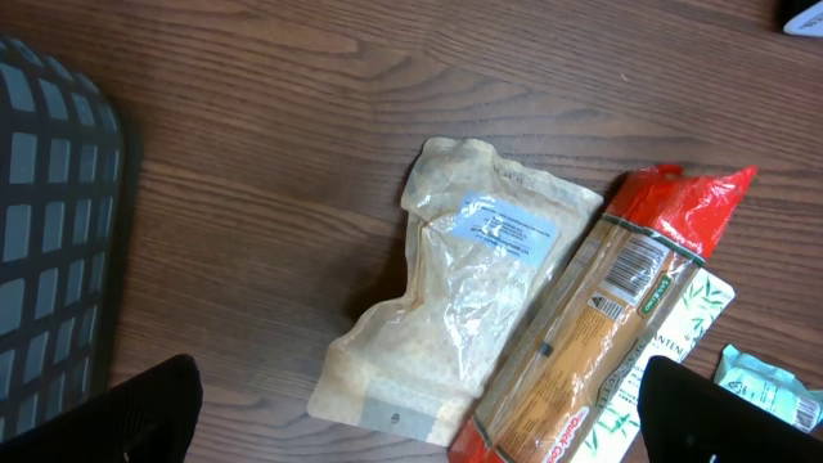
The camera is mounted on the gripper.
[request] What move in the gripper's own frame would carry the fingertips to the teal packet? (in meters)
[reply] The fingertips need to go 0.281 m right, 0.183 m down and 0.178 m forward.
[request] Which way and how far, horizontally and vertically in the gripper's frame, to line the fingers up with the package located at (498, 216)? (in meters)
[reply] To line the gripper up with the package located at (498, 216) in its own frame, it should move 0.058 m right and 0.042 m down.
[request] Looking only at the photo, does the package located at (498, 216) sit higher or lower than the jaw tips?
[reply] In the photo, the package located at (498, 216) appears higher than the jaw tips.
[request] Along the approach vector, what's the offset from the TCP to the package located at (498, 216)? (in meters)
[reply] 0.189 m from the fingertips.
